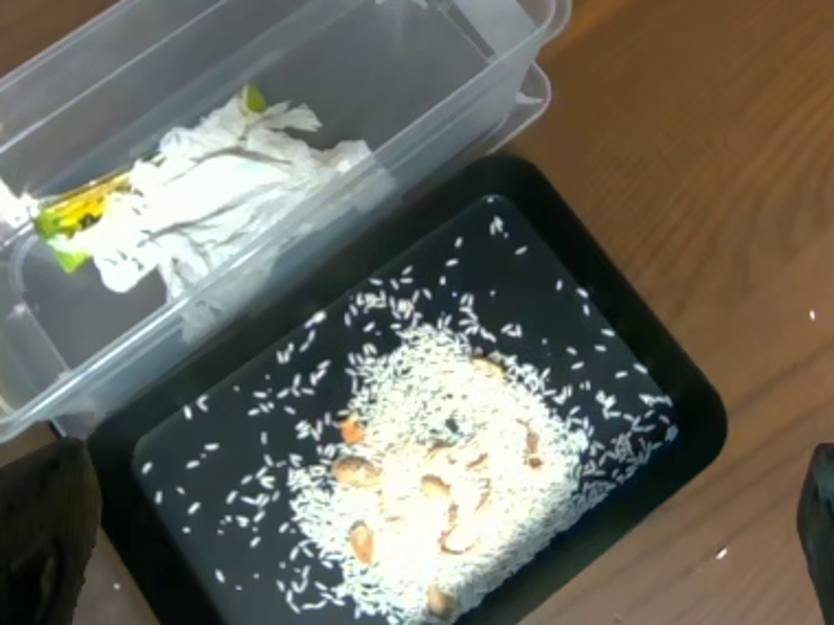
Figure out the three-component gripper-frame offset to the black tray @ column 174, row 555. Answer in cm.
13.5 centimeters to the left; 22.1 centimeters down; 18.8 centimeters forward
